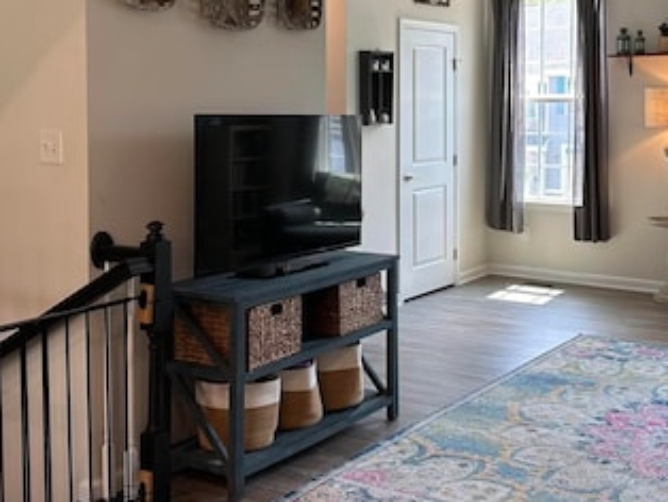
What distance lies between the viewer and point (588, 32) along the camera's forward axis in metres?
6.92

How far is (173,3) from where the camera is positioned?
145 inches

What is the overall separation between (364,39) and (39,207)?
3.04 m

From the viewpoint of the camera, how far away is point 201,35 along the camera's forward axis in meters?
3.86

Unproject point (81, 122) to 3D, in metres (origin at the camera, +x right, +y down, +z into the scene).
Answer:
(-0.90, -0.47, 3.49)

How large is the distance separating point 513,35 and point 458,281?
202 cm

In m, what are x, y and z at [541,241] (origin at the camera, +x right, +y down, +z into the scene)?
(1.70, -0.07, 7.59)

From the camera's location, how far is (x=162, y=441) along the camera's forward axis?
357cm

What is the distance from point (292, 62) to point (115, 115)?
3.33ft

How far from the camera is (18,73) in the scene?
12.1ft

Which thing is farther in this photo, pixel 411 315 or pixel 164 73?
pixel 411 315

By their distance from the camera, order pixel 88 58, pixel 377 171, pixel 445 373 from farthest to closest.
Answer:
pixel 377 171, pixel 445 373, pixel 88 58

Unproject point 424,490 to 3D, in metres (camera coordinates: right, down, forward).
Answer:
(0.35, 0.90, 3.65)

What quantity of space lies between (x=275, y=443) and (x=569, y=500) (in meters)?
1.17

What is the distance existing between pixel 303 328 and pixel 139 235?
0.82 meters

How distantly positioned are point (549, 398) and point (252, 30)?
2.28 metres

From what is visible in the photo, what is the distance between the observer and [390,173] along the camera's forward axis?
21.5 ft

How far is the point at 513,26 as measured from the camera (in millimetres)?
7250

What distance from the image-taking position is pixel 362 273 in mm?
4115

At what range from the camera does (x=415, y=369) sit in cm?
527

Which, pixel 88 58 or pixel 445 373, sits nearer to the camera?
pixel 88 58

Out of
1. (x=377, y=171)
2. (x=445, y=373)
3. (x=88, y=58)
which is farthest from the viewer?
(x=377, y=171)

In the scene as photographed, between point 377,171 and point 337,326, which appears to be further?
point 377,171
